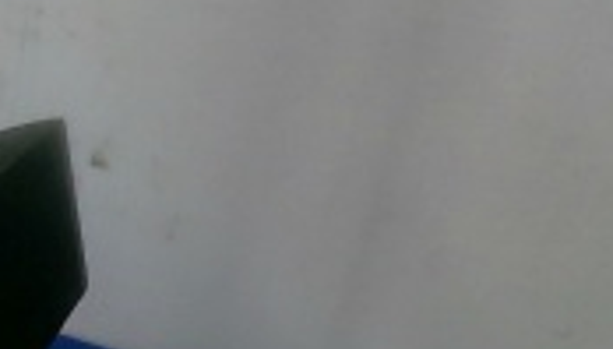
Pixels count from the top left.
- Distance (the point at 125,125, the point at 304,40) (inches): 3
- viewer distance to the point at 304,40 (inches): 11
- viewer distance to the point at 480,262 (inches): 11
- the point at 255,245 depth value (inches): 12
